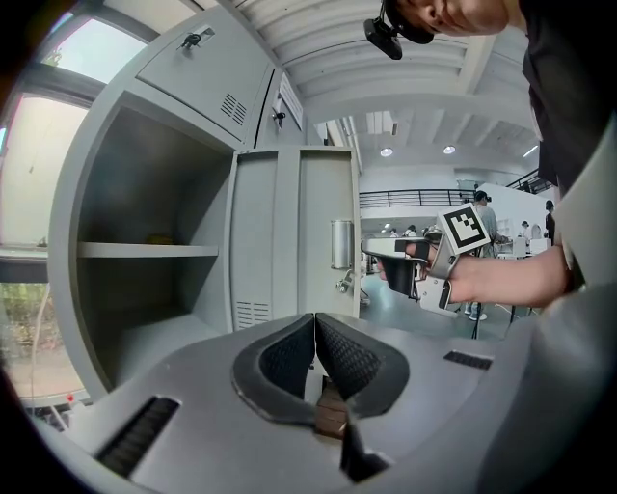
viewer distance to the surface at [250, 205]	0.274 m
camera-to-surface at [247, 243] distance	0.272 m
depth gap the surface at [419, 125] vs the surface at [281, 141]	2.888 m
